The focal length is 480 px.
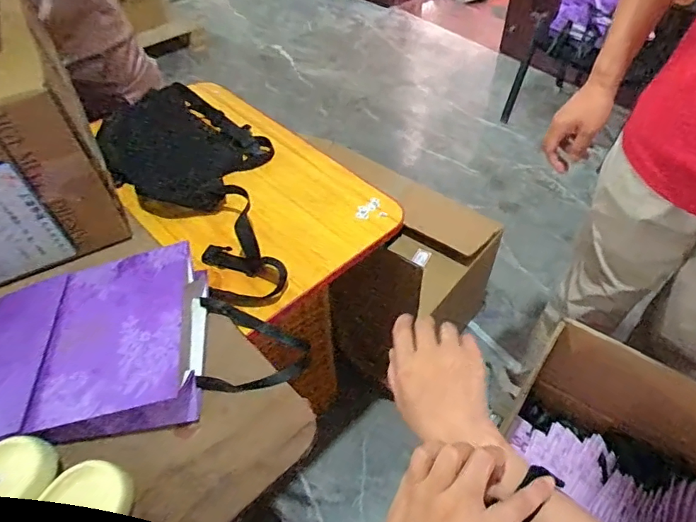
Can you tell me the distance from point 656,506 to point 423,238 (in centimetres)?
68.3

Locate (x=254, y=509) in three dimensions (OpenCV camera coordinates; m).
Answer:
(-0.196, 0.531, 1.038)

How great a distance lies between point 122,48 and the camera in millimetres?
1007

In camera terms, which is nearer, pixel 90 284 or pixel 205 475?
pixel 205 475

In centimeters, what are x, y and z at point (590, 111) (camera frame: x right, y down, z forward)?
(35.5, -21.9, 68.1)

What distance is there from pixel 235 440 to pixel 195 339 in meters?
0.131

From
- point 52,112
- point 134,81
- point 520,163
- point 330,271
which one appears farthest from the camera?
point 520,163

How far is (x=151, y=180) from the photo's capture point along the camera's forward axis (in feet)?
2.879

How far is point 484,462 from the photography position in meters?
0.327

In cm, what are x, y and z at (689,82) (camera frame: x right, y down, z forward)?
(42.4, -22.1, 56.7)

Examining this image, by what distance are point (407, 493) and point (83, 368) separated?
383 mm

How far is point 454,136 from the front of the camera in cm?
217.1

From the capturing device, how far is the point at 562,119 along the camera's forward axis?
28.25 inches

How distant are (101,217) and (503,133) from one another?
1.673m

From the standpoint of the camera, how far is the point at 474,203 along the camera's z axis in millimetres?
1712

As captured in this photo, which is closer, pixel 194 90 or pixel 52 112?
pixel 52 112

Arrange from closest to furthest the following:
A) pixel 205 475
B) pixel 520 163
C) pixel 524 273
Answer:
1. pixel 205 475
2. pixel 524 273
3. pixel 520 163

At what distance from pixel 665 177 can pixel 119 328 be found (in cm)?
70.0

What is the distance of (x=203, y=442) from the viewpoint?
20.80 inches

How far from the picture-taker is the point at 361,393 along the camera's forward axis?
115.1cm

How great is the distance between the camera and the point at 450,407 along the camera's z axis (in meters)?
0.393

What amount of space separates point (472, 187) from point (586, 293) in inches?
41.15

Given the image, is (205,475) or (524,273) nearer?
(205,475)
